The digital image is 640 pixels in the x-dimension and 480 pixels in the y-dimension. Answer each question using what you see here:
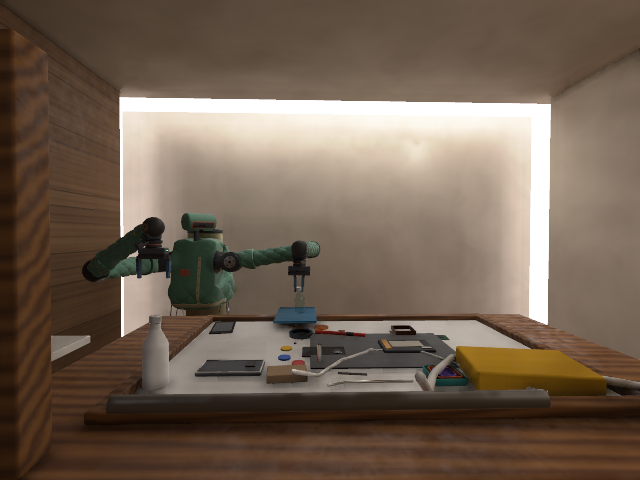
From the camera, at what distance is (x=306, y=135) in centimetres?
280.0

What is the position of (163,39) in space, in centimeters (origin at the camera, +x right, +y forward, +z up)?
(-85.1, 173.6, 109.0)

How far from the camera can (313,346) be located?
1208 mm

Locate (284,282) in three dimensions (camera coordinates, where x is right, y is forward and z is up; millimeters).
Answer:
(-313, 2815, -375)

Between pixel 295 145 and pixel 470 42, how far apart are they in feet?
4.91

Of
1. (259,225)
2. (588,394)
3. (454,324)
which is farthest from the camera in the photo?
(259,225)

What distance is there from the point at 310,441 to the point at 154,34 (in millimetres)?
2016

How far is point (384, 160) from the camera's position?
2.83 meters

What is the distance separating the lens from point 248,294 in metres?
2.81

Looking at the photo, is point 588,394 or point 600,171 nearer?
point 588,394

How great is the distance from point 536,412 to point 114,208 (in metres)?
2.62

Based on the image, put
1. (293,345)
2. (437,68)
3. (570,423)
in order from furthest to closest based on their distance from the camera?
(437,68) > (293,345) > (570,423)

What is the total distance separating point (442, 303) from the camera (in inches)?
112.67

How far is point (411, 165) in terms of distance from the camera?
2.83 metres

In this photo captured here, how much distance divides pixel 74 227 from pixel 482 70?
272.4cm

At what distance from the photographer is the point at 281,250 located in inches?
82.61

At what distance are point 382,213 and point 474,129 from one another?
1112 millimetres

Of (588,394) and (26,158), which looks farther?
(588,394)

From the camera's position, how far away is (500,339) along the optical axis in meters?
1.32

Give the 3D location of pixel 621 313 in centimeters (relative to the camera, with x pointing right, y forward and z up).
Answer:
(180.3, 190.9, -43.9)

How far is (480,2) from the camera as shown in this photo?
4.771 ft

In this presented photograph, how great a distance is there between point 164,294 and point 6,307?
239.0 centimetres

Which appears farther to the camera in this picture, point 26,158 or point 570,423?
point 570,423
